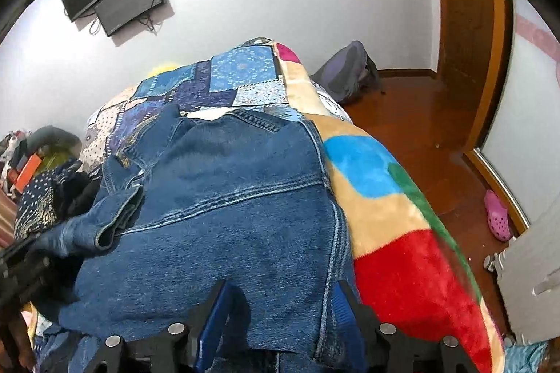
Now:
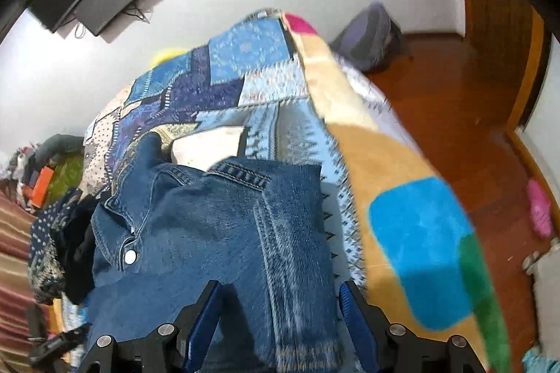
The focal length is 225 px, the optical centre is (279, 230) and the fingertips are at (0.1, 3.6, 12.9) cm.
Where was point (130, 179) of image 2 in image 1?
[151, 132]
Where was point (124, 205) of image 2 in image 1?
[138, 152]
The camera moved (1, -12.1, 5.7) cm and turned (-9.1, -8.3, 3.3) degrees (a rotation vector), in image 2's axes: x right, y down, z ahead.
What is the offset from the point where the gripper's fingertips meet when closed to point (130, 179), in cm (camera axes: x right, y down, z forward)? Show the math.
Match in image 1: (151, 132)
Lens distortion: too large to triangulate
Depth by eye ≈ 20.9 cm
Right of the camera ≈ -16.9 cm
Down from the camera ≈ -5.8 cm
From the fingertips = (right, down, depth) - fingertips = (-16.9, -5.8, 20.9) - (0.1, 3.6, 12.9) = (-17.0, -9.4, 8.0) cm
Between the fingers? no
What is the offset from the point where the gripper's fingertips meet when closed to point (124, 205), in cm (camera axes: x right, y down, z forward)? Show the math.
Match in image 1: (138, 152)
Lens distortion: too large to triangulate
Depth by eye ≈ 22.7 cm
Right of the camera ≈ -19.1 cm
Down from the camera ≈ -3.0 cm
From the fingertips = (right, down, depth) - fingertips = (-19.1, -3.0, 22.7) - (0.1, 3.6, 12.9) = (-19.2, -6.6, 9.8) cm
Between the fingers? no
